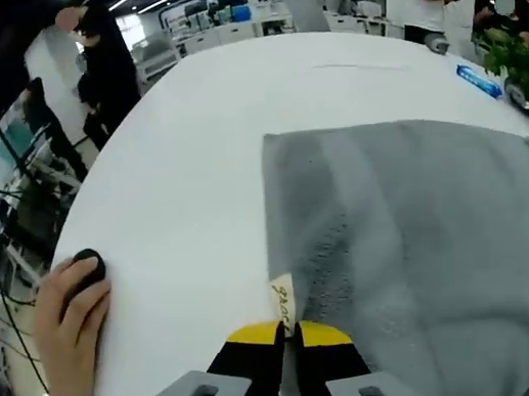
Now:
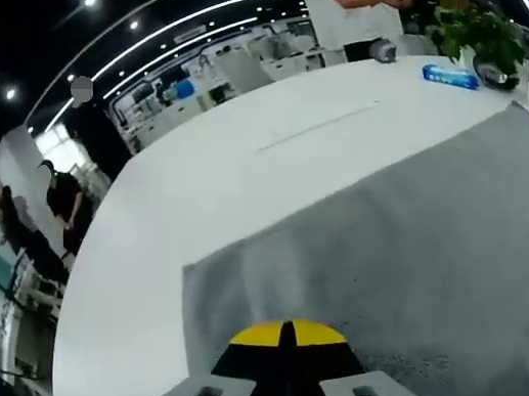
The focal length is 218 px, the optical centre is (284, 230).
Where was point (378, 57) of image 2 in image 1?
[430, 46]
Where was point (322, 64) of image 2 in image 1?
[382, 33]
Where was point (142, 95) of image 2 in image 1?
[195, 10]
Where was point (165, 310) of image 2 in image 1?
[249, 110]
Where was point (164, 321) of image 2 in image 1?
[247, 114]
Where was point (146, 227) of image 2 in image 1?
[228, 83]
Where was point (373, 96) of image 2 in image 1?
[408, 65]
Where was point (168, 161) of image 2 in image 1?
[239, 57]
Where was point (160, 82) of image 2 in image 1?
[215, 1]
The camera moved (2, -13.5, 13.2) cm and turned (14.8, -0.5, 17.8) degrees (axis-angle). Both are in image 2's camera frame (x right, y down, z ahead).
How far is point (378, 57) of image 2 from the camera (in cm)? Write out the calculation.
Same point in image 1: (430, 46)
Lens distortion: too large to triangulate
Estimated depth ≈ 62.4 cm
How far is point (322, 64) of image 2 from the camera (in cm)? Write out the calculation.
Same point in image 1: (382, 33)
Lens distortion: too large to triangulate
Estimated depth ≈ 292.9 cm
